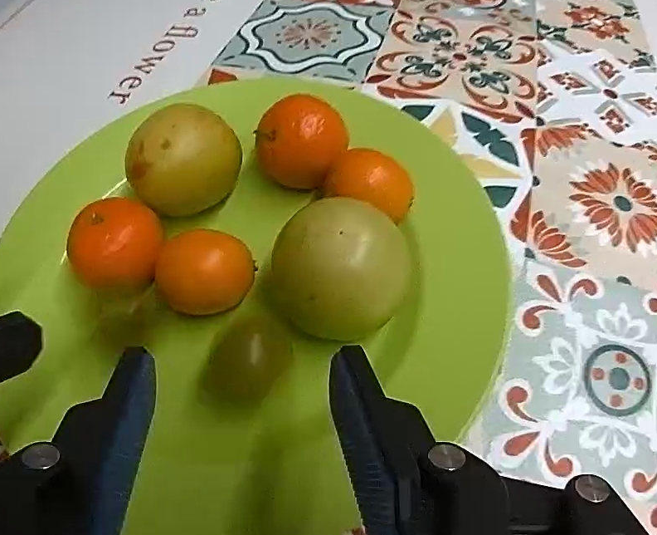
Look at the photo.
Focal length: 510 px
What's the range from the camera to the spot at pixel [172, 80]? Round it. ~29 cm.
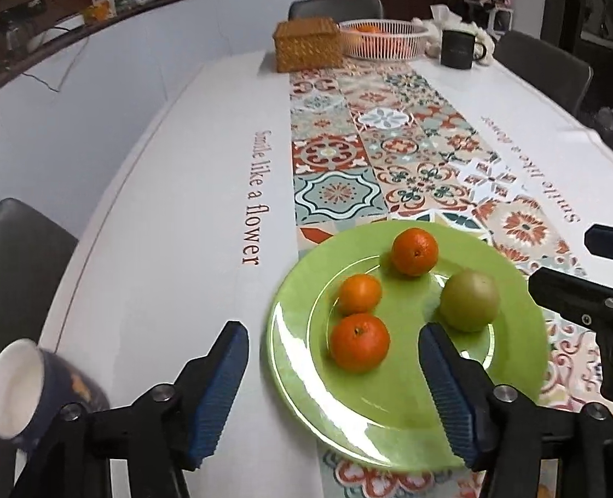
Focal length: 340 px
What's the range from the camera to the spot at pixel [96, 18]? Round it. ~106 cm.
